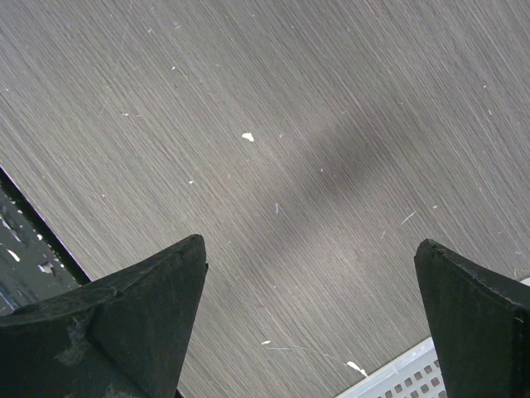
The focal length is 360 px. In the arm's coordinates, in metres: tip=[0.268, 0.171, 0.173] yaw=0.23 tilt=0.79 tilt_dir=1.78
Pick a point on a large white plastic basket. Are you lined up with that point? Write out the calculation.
Large white plastic basket: pixel (407, 379)
Going straight down, the gripper lands at: (308, 208)
Gap right in the picture ≈ 0.089 m
Gap up in the picture ≈ -0.152 m
Picture right, in the arm's axes = (cos(yaw), sin(yaw)) = (cos(0.23), sin(0.23)) = (0.974, 0.228)
Picture up, in the arm's axes = (-sin(yaw), cos(yaw)) = (-0.228, 0.974)
Move = gap right × picture right + gap up × picture up = 0.089 × (0.974, 0.228) + (-0.152) × (-0.228, 0.974) = (0.121, -0.128) m
Target = tip + move = (0.268, 0.171) + (0.121, -0.128) = (0.389, 0.043) m
Length of the move = √(0.121² + (-0.128)²) = 0.176 m
Lined up (within 0.02 m)? 0.176 ≥ 0.02, so no
